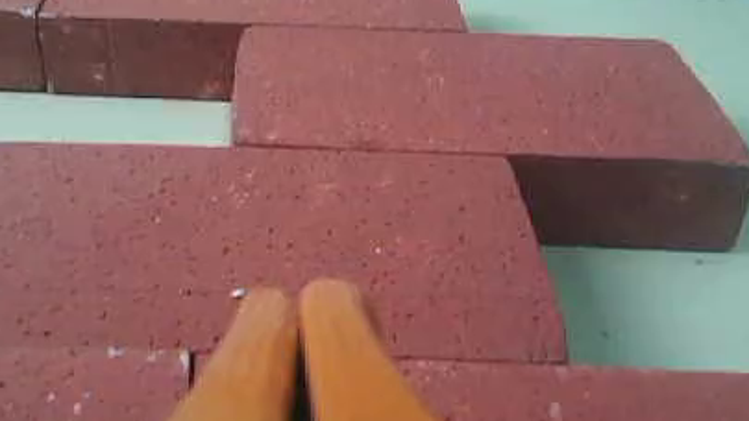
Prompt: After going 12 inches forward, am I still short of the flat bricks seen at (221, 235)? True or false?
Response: false

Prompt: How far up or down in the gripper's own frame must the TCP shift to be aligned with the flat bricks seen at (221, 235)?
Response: 3.7 inches down

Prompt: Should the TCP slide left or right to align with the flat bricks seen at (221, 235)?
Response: left

